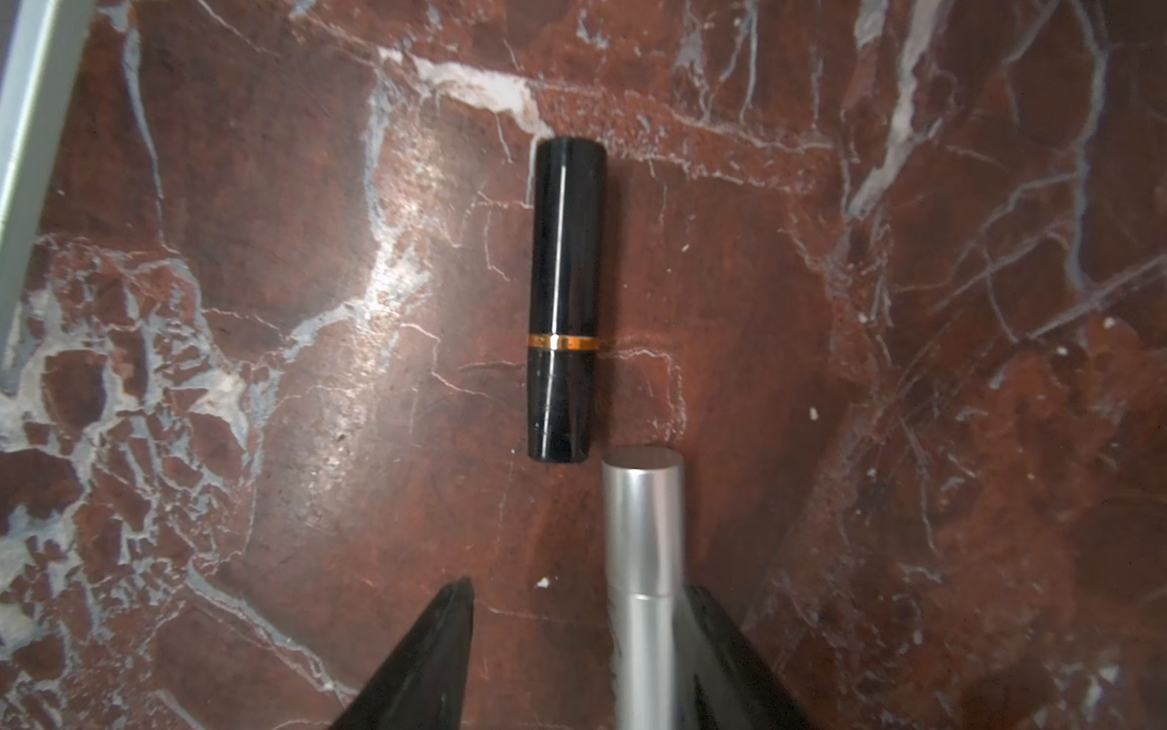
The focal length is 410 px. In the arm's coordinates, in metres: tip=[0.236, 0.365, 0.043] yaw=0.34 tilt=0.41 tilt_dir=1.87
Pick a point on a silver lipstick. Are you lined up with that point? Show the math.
Silver lipstick: at (645, 567)
Spot straight below the gripper: (570, 533)
Error right in the image ~ 0.020 m
Error up in the image ~ 0.000 m
Image right, in the arm's axes = (cos(yaw), sin(yaw)) = (cos(0.34), sin(0.34)) = (0.943, 0.333)
Image up, in the arm's axes = (-sin(yaw), cos(yaw)) = (-0.333, 0.943)
Move = error right * image right + error up * image up = 0.020 * (0.943, 0.333) + 0.000 * (-0.333, 0.943) = (0.019, 0.007) m
Target = tip + move = (0.236, 0.365) + (0.019, 0.007) = (0.255, 0.372) m
Length of the move = sqrt(0.019**2 + 0.007**2) = 0.02025 m
Lined up (within 0.02 m)? 0.02025 >= 0.02, so no
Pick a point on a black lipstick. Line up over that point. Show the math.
Black lipstick: at (564, 297)
Spot straight below the gripper: (570, 533)
Error right in the image ~ -0.002 m
Error up in the image ~ 0.066 m
Image right, in the arm's axes = (cos(yaw), sin(yaw)) = (cos(0.34), sin(0.34)) = (0.943, 0.333)
Image up, in the arm's axes = (-sin(yaw), cos(yaw)) = (-0.333, 0.943)
Move = error right * image right + error up * image up = -0.002 * (0.943, 0.333) + 0.066 * (-0.333, 0.943) = (-0.024, 0.062) m
Target = tip + move = (0.236, 0.365) + (-0.024, 0.062) = (0.212, 0.427) m
Length of the move = sqrt((-0.024)**2 + 0.062**2) = 0.066 m
Lined up to begin with (within 0.02 m)? 0.066 >= 0.02, so no
